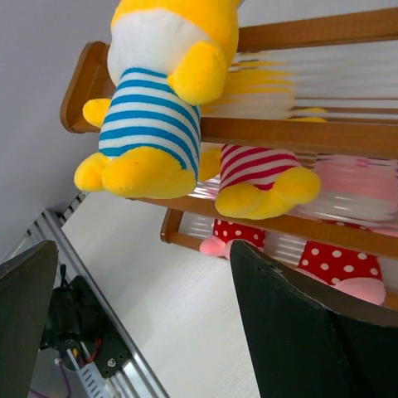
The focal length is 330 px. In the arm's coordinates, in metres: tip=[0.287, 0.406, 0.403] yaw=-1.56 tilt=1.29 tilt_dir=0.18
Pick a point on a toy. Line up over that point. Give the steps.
Toy: pixel (148, 116)
Going straight down, the gripper lands at: (286, 301)
Error right in the image ≈ -0.016 m
Error up in the image ≈ 0.096 m
Image right, in the arm's axes = (cos(yaw), sin(yaw)) = (cos(-1.56), sin(-1.56)) = (0.011, -1.000)
Image up, in the arm's axes = (-sin(yaw), cos(yaw)) = (1.000, 0.011)
Move = error right × image right + error up × image up = -0.016 × (0.011, -1.000) + 0.096 × (1.000, 0.011) = (0.096, 0.017) m
New position = tip + move = (0.287, 0.406) + (0.096, 0.017) = (0.383, 0.423) m
Length of the move = √(0.096² + 0.017²) = 0.097 m
Lined up before moving (within 0.02 m)? 0.097 ≥ 0.02, so no
